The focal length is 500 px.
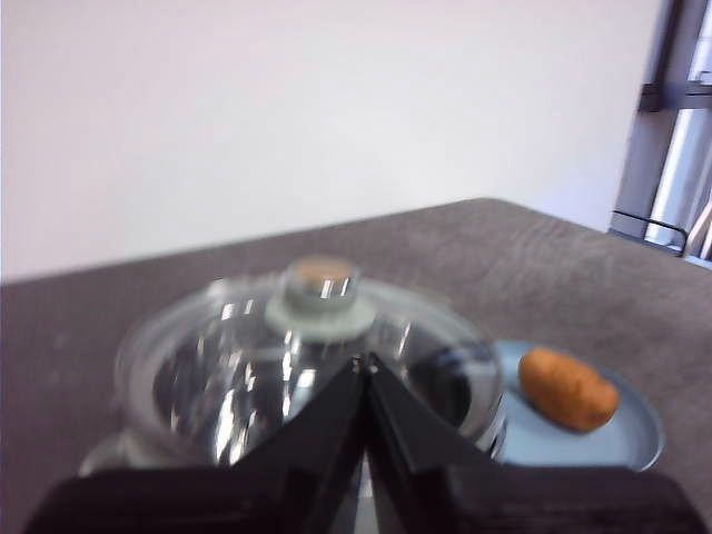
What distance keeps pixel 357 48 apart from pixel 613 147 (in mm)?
1008

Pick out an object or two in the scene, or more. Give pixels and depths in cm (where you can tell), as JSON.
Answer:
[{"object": "lid", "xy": [317, 355]}, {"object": "potato", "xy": [569, 387], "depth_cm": 46.6}]

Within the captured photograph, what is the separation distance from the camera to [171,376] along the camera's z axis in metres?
0.332

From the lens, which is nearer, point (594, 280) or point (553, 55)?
point (594, 280)

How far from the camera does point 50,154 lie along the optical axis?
68.1cm

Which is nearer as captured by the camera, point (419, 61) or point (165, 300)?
point (165, 300)

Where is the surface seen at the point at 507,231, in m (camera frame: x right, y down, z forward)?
(0.291, -0.073, 1.025)

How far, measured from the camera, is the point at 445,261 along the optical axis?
2.822ft

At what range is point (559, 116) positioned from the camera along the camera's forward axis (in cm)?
132.3

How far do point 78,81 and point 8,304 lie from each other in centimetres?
30.2

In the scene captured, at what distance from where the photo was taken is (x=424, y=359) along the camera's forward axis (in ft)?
1.233

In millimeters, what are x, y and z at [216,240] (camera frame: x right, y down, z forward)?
(-258, -47, 881)

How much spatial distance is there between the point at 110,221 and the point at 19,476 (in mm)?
448

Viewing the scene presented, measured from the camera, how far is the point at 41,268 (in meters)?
0.730

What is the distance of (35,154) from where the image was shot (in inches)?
26.40

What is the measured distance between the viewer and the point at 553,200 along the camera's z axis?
4.820ft

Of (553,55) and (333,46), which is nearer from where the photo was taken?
(333,46)

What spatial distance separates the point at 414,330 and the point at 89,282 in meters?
0.525
